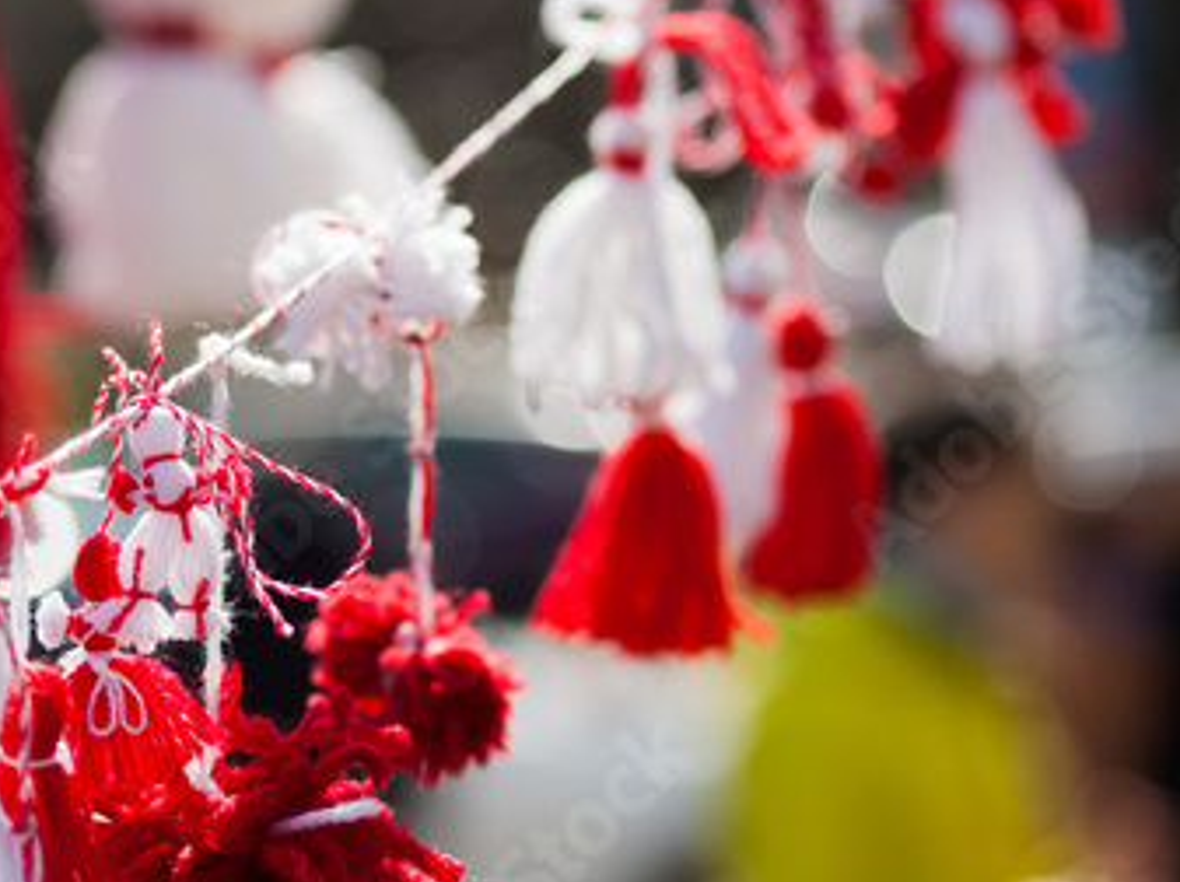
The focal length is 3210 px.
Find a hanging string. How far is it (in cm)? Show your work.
Location: (421, 481)
Edge pixels: (421, 334), (425, 638)
Span in pixels = sqrt((425 - 421)**2 + (638 - 334)**2) = 304 px
Physical span ~ 5.0 cm
Depth = focal length * physical span / span in pixels = 3210 * 5.0 / 304 = 52.8 cm
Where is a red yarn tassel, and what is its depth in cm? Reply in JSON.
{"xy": [274, 873], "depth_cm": 47.0}
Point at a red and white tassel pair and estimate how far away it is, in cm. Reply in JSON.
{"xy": [646, 341], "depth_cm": 54.7}
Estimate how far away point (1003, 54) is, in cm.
63.1
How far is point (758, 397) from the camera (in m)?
0.656
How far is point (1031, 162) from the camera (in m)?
0.635
